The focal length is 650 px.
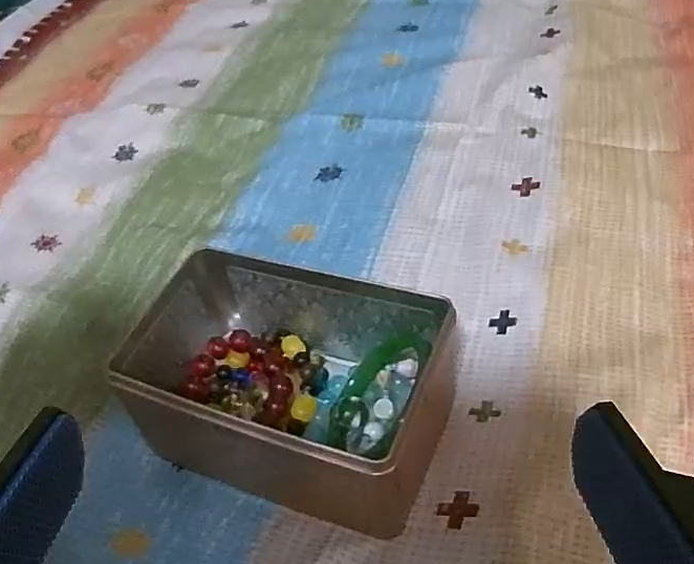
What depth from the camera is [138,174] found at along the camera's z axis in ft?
1.62

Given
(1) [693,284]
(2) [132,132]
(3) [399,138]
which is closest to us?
(1) [693,284]

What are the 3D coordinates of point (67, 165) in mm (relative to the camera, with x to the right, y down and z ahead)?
(-243, -100, 519)

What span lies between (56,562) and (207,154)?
0.33 meters

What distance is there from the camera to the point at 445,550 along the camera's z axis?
26.5 centimetres

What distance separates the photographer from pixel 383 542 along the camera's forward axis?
273 millimetres

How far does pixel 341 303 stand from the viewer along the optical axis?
0.32m

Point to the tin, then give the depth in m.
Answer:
[277,472], 0.269 m

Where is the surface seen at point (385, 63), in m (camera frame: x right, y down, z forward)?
(0.035, -0.196, 0.558)

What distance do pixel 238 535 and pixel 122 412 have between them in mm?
104

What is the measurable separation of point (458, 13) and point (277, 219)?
0.33 meters

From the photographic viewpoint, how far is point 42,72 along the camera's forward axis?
0.67 metres

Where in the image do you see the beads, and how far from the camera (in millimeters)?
(252, 372), 346 millimeters

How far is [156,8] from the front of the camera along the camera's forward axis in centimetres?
73.2

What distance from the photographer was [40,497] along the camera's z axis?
0.09m

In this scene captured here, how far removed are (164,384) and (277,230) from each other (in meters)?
0.15

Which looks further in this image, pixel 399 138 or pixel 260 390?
pixel 399 138

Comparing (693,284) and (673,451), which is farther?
(693,284)

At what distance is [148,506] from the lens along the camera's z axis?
29.7 centimetres
